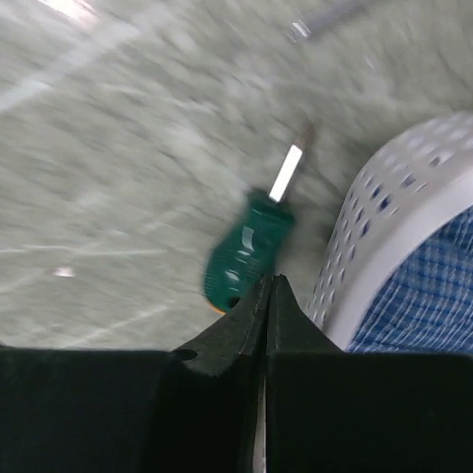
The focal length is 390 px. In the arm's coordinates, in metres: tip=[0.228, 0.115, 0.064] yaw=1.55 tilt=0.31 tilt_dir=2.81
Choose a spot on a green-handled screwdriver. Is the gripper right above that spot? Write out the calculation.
Green-handled screwdriver: pixel (243, 256)
Going straight down, the gripper lands at: (267, 239)
Gap right in the picture ≈ -0.011 m
Gap up in the picture ≈ -0.008 m
Picture right, in the arm's axes = (cos(yaw), sin(yaw)) = (cos(1.55), sin(1.55)) = (0.021, 1.000)
Picture up, in the arm's axes = (-sin(yaw), cos(yaw)) = (-1.000, 0.021)
Move = gap right × picture right + gap up × picture up = -0.011 × (0.021, 1.000) + (-0.008) × (-1.000, 0.021) = (0.008, -0.011) m
Target = tip + move = (0.228, 0.115) + (0.008, -0.011) = (0.236, 0.104) m
Distance to move = √(0.008² + (-0.011)²) = 0.014 m
Lined up (within 0.02 m)? 0.014 < 0.02, so yes
